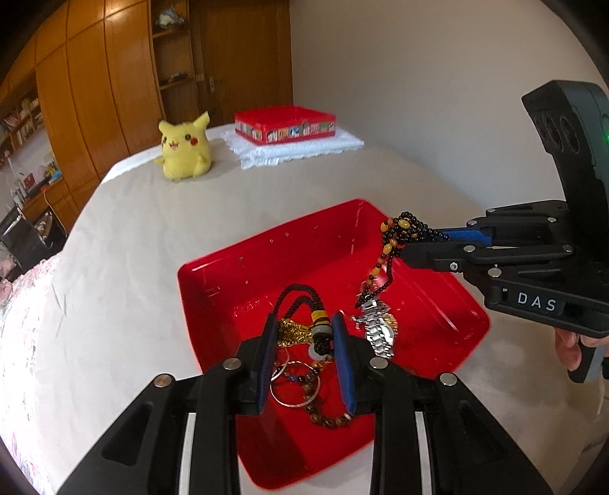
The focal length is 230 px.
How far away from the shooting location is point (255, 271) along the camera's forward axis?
0.944ft

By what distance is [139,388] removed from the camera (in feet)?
0.612

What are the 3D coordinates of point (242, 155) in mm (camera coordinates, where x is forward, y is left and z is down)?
(550, 162, -270)

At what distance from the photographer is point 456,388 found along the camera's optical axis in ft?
0.189

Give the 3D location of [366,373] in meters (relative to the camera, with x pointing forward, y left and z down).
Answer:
(0.077, -0.023, 0.042)

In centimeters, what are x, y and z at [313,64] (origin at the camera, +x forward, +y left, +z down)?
(155.6, -7.4, -174.4)

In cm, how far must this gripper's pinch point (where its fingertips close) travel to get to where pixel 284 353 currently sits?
11.8

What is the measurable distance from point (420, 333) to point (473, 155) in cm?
99.8

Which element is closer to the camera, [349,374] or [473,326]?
[349,374]

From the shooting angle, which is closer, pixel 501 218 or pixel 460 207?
pixel 501 218

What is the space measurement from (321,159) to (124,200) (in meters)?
0.531

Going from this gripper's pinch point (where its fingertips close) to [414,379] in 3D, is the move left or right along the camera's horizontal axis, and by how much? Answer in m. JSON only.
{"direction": "right", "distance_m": 0.041}

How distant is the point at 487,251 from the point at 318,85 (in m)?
2.202

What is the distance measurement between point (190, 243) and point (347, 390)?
345 millimetres

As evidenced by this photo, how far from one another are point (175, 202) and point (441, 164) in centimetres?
117.2

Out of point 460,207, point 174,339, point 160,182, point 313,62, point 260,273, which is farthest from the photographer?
point 313,62

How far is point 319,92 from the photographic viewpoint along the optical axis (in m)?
1.690

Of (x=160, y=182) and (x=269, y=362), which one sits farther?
(x=160, y=182)

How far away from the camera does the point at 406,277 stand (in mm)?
281

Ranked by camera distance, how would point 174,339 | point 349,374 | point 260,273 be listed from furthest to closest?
1. point 260,273
2. point 174,339
3. point 349,374

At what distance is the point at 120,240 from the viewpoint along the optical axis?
0.356 meters

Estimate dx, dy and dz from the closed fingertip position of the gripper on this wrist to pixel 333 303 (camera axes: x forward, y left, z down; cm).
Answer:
(14.2, -3.5, 1.8)

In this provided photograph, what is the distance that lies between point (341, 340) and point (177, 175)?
55.5cm

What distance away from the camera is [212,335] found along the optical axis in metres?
0.224

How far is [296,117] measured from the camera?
57.7 centimetres

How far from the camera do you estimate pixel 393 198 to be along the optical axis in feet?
1.402

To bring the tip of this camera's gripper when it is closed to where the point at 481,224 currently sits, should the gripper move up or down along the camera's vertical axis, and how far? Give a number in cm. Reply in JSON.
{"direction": "up", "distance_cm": 5.8}
